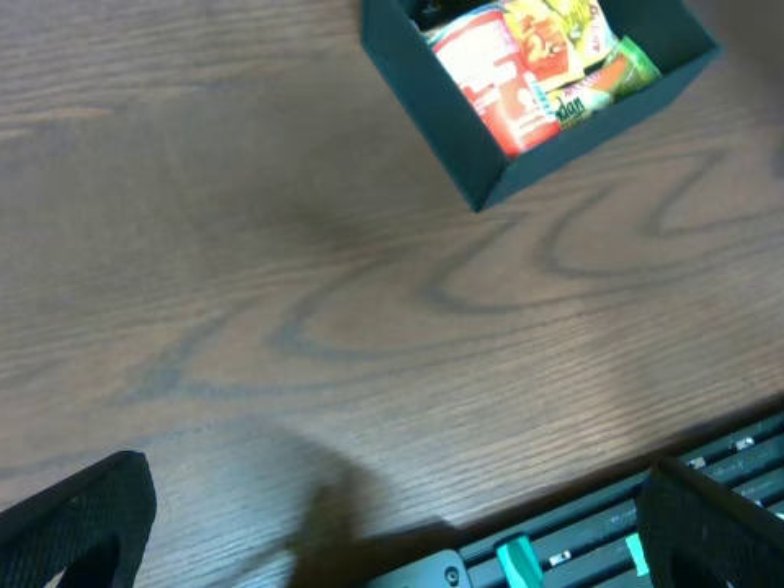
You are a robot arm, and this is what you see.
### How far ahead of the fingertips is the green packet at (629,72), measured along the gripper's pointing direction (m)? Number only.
0.394

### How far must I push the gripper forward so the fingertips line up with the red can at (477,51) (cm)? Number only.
34.9

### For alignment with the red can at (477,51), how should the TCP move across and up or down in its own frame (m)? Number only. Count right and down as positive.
0.061, -0.062

